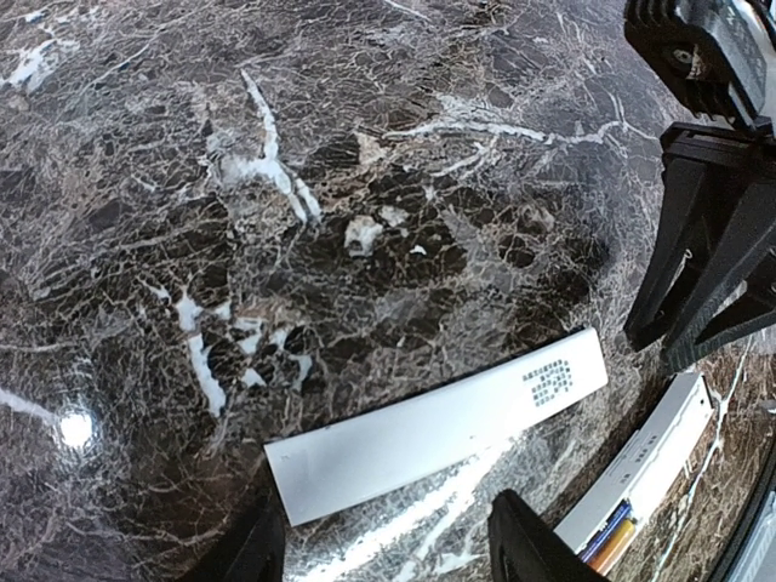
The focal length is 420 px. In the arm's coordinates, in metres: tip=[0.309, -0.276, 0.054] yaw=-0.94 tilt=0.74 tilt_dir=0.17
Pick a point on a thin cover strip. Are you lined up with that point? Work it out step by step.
Thin cover strip: pixel (341, 466)
Where the gripper would land, going straight down: (343, 482)
Error right in the image ≈ -0.001 m
Error up in the image ≈ 0.006 m
Image right, in the arm's axes = (cos(yaw), sin(yaw)) = (cos(-0.94), sin(-0.94)) = (0.590, -0.808)
Image up, in the arm's axes = (-sin(yaw), cos(yaw)) = (0.808, 0.590)
Move = error right × image right + error up × image up = -0.001 × (0.590, -0.808) + 0.006 × (0.808, 0.590) = (0.004, 0.004) m
Target = tip + move = (0.309, -0.276) + (0.004, 0.004) = (0.313, -0.272) m
Distance to move = √(0.004² + 0.004²) = 0.006 m
Lined up (within 0.02 m)? 0.006 < 0.02, so yes
